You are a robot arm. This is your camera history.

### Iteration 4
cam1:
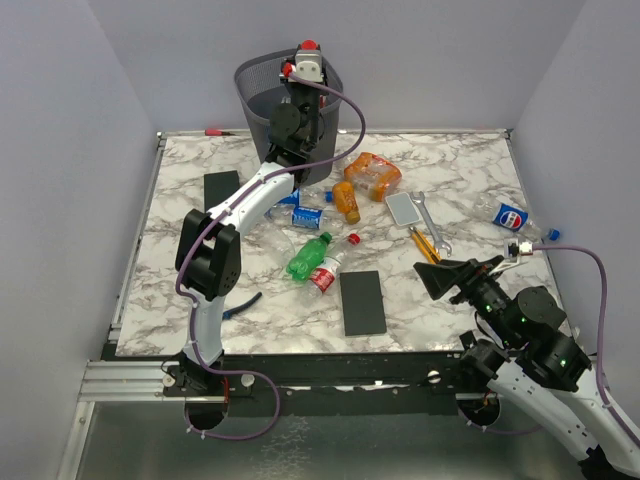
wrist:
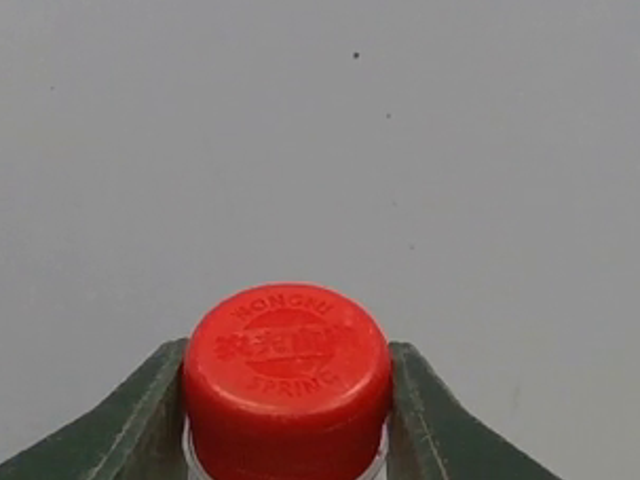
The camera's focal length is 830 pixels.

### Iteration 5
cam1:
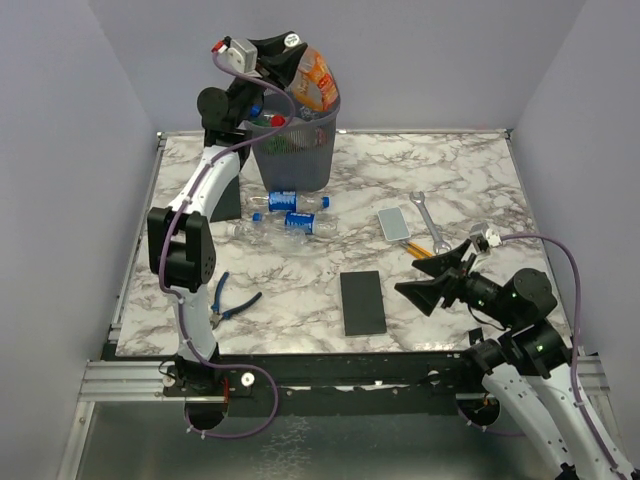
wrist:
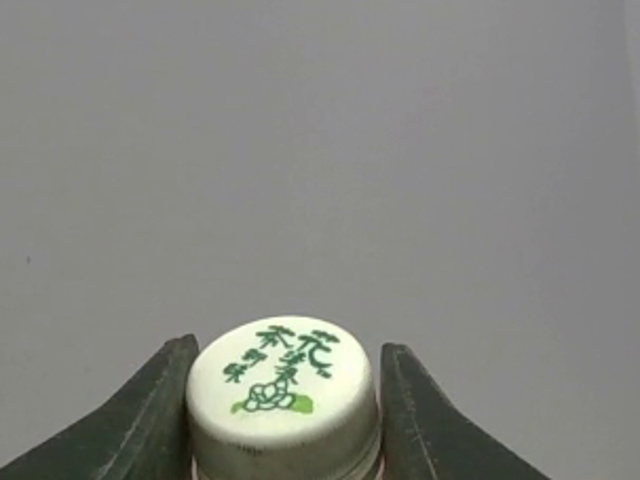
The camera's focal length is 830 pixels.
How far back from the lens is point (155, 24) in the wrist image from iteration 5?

Depth: 42.9 centimeters.

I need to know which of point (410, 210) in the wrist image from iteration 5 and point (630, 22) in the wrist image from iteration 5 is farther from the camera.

Looks like point (630, 22) in the wrist image from iteration 5.

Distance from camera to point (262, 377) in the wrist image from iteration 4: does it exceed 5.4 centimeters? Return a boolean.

true

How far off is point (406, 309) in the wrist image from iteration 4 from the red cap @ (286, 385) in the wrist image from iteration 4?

I get 26.9 centimeters.

